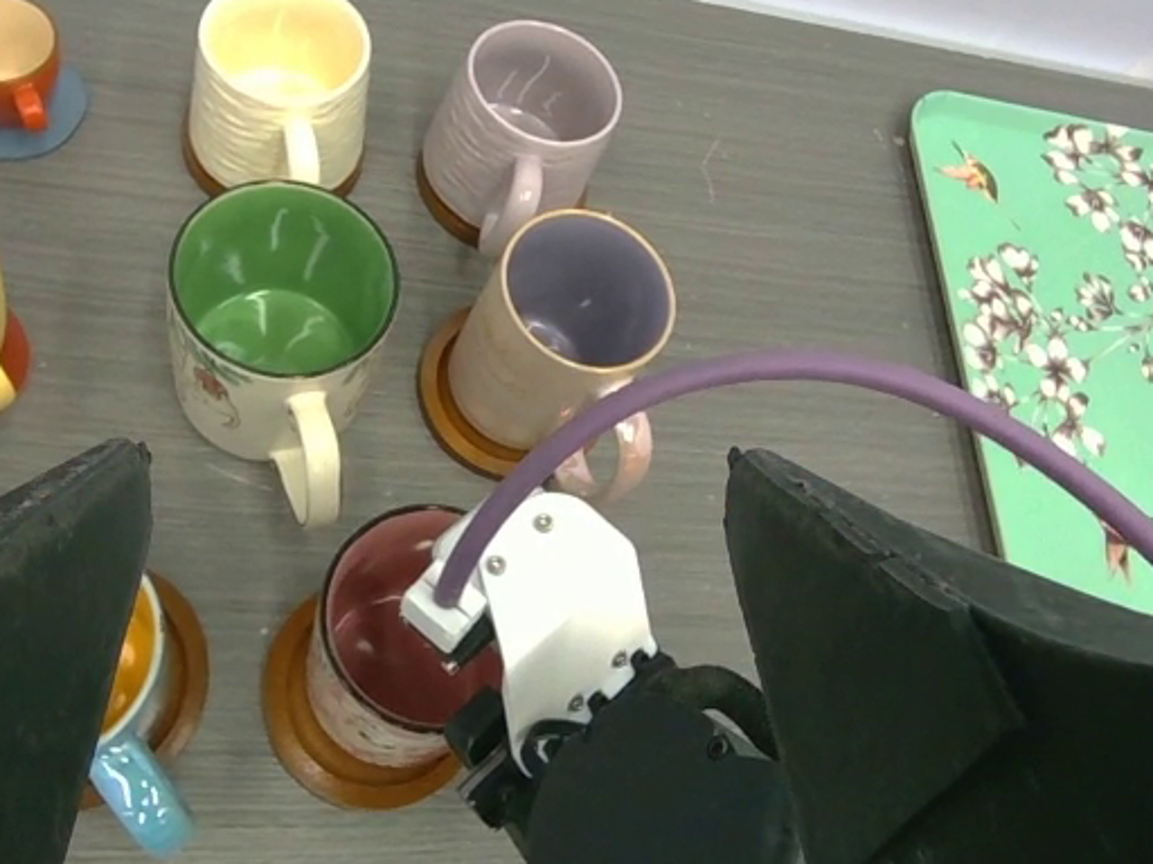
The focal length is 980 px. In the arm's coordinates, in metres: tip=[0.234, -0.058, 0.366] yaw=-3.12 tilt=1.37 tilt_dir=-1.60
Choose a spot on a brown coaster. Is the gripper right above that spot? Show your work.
Brown coaster: pixel (343, 781)
Going straight down, the gripper lands at: (270, 737)
Error right in the image ≈ 0.034 m
Error up in the image ≈ -0.019 m
Image right, in the arm's axes = (cos(yaw), sin(yaw)) = (cos(-3.12), sin(-3.12)) = (-1.000, -0.022)
Image up, in the arm's axes = (-sin(yaw), cos(yaw)) = (0.022, -1.000)
Move = error right * image right + error up * image up = 0.034 * (-1.000, -0.022) + (-0.019) * (0.022, -1.000) = (-0.034, 0.018) m
New position = tip + move = (0.234, -0.058) + (-0.034, 0.018) = (0.200, -0.040) m
Distance to move = sqrt((-0.034)^2 + 0.018^2) = 0.038 m
Lined up (within 0.02 m)? 0.038 >= 0.02, so no
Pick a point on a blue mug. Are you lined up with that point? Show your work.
Blue mug: pixel (131, 781)
Going straight down, the gripper lands at: (270, 737)
Error right in the image ≈ -0.053 m
Error up in the image ≈ -0.028 m
Image right, in the arm's axes = (cos(yaw), sin(yaw)) = (cos(-3.12), sin(-3.12)) = (-1.000, -0.022)
Image up, in the arm's axes = (-sin(yaw), cos(yaw)) = (0.022, -1.000)
Move = error right * image right + error up * image up = -0.053 * (-1.000, -0.022) + (-0.028) * (0.022, -1.000) = (0.052, 0.029) m
New position = tip + move = (0.234, -0.058) + (0.052, 0.029) = (0.286, -0.029) m
Distance to move = sqrt(0.052^2 + 0.029^2) = 0.060 m
Lined up (within 0.02 m)? 0.060 >= 0.02, so no
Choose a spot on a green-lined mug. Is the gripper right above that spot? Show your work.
Green-lined mug: pixel (282, 271)
Going straight down, the gripper lands at: (270, 737)
Error right in the image ≈ -0.016 m
Error up in the image ≈ 0.226 m
Image right, in the arm's axes = (cos(yaw), sin(yaw)) = (cos(-3.12), sin(-3.12)) = (-1.000, -0.022)
Image up, in the arm's axes = (-sin(yaw), cos(yaw)) = (0.022, -1.000)
Move = error right * image right + error up * image up = -0.016 * (-1.000, -0.022) + 0.226 * (0.022, -1.000) = (0.021, -0.226) m
New position = tip + move = (0.234, -0.058) + (0.021, -0.226) = (0.255, -0.284) m
Distance to move = sqrt(0.021^2 + (-0.226)^2) = 0.227 m
Lined up (within 0.02 m)? 0.227 >= 0.02, so no
